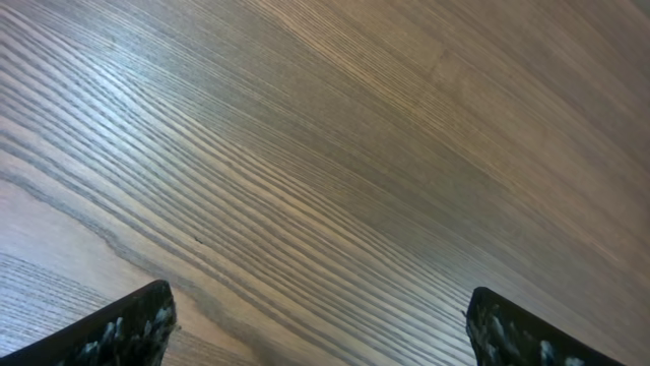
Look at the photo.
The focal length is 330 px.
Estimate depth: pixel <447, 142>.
35.7 cm
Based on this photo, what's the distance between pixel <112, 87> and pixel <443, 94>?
31.9 cm
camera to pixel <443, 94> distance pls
36.3 cm
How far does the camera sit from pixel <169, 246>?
26.2 cm
